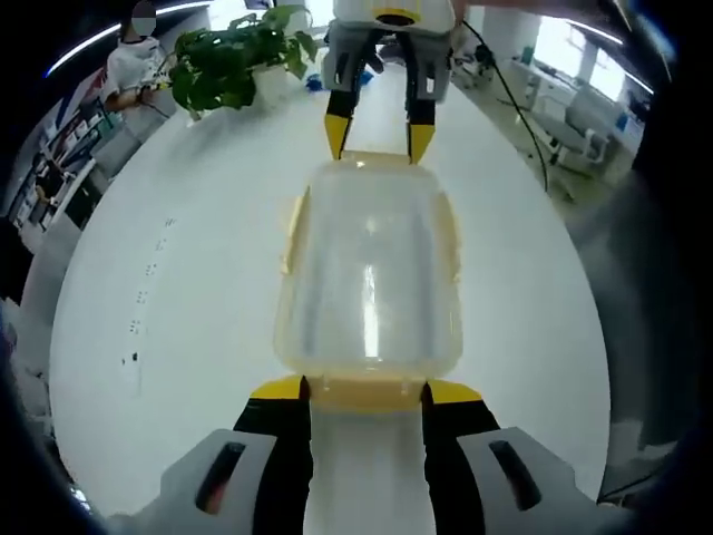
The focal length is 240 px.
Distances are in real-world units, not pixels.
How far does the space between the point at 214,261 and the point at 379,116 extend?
0.376 metres

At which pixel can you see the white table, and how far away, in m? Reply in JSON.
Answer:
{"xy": [178, 290], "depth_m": 0.213}

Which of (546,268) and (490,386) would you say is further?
(546,268)

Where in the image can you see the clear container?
(368, 274)

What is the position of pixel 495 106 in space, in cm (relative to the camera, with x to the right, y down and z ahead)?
(174.3, -213.0, 222.4)

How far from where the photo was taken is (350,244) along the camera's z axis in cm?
22.7

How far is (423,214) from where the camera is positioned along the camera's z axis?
0.242 m

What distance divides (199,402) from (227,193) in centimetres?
27.1

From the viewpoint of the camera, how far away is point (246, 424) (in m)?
0.062

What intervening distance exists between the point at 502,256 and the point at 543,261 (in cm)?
6.2

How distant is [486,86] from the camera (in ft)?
8.602

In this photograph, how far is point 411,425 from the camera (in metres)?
0.152

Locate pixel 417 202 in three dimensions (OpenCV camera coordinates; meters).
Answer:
(0.058, -0.071, 0.247)

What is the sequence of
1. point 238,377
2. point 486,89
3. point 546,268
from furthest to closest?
1. point 486,89
2. point 546,268
3. point 238,377

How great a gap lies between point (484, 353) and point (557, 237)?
8.07 inches

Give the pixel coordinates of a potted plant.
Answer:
(228, 61)

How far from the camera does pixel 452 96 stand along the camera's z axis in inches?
18.56

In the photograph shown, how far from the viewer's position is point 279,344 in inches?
7.26

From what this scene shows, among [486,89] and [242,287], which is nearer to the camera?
[242,287]

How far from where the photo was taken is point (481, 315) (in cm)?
19.5
